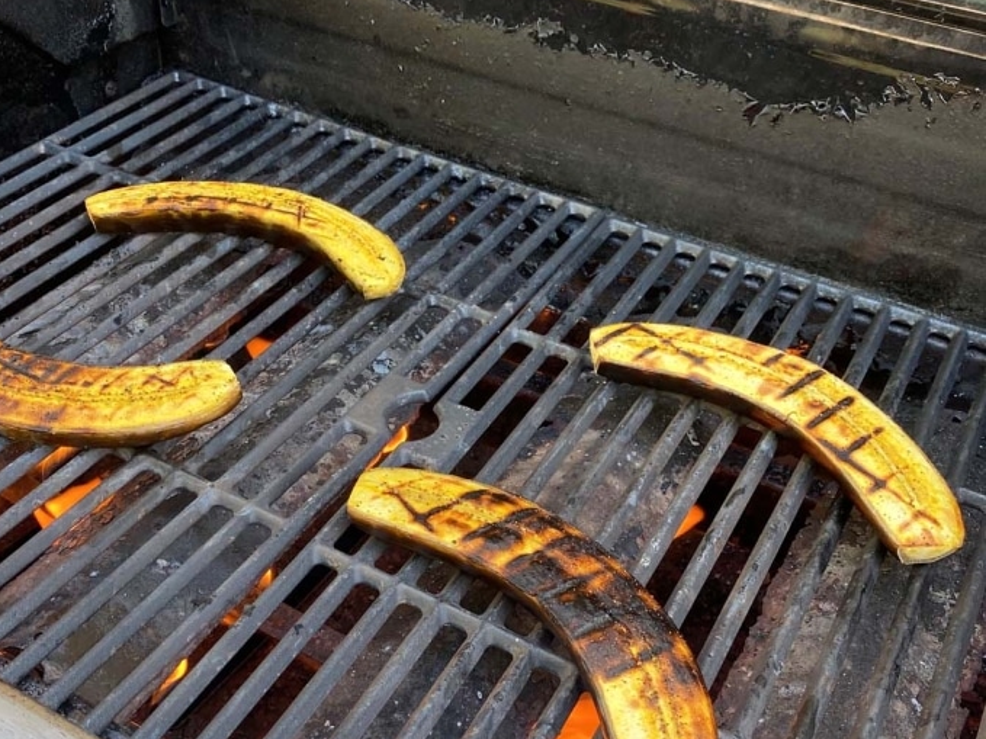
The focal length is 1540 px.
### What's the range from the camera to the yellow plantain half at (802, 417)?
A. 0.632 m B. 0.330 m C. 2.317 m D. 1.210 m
A.

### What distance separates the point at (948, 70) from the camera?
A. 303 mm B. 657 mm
B.

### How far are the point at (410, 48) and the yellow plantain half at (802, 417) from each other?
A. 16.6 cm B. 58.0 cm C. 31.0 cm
C.

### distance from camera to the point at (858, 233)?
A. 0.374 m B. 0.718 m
B.

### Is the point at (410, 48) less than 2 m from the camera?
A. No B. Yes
B.

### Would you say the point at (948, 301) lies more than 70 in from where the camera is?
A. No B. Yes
A.

